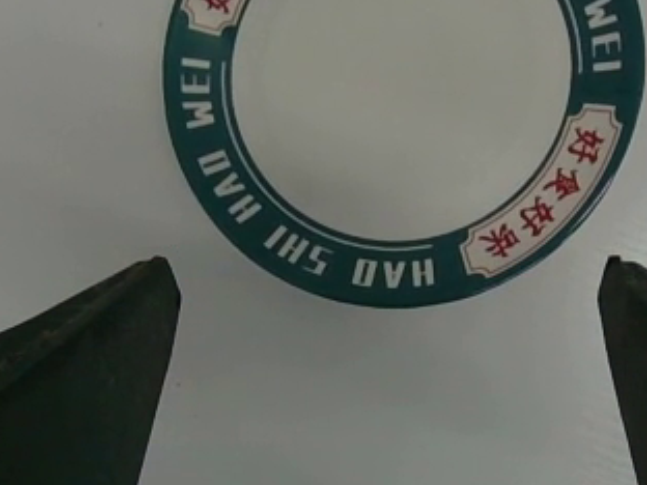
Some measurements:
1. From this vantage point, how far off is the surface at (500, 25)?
Approximately 298mm.
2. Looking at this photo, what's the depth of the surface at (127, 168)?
Its depth is about 337mm.
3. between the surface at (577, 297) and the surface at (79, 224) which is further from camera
Looks like the surface at (79, 224).
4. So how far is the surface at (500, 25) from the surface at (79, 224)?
Best guess: 186mm.
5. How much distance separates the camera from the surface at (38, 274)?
It's 346mm away.
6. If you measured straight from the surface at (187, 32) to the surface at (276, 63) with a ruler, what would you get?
About 38mm, straight-line.
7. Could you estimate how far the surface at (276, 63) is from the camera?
The depth is 319mm.
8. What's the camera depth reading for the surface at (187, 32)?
The depth is 324mm.
